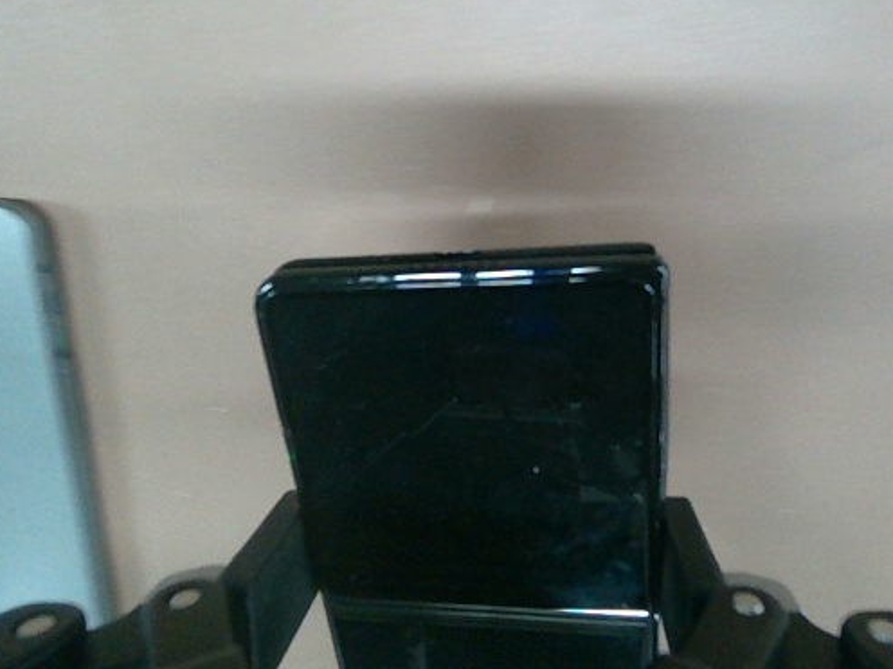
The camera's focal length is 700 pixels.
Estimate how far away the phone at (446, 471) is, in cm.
13.5
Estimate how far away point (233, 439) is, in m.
0.24
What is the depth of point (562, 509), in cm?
13.4
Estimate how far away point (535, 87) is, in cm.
20.4
